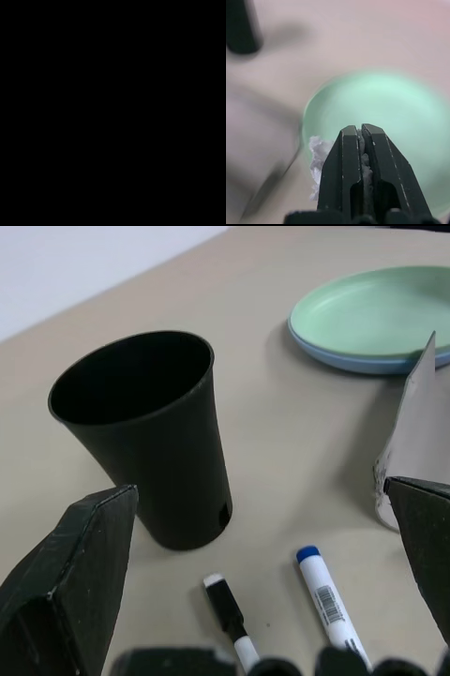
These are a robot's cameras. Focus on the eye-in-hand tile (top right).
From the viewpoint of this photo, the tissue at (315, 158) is 9.5cm away.
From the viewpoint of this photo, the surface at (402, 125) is 23.6cm away.
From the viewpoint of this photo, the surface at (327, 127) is 21.6cm away.
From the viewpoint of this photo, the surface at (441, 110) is 24.0cm away.
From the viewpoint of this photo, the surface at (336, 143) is 7.9cm away.
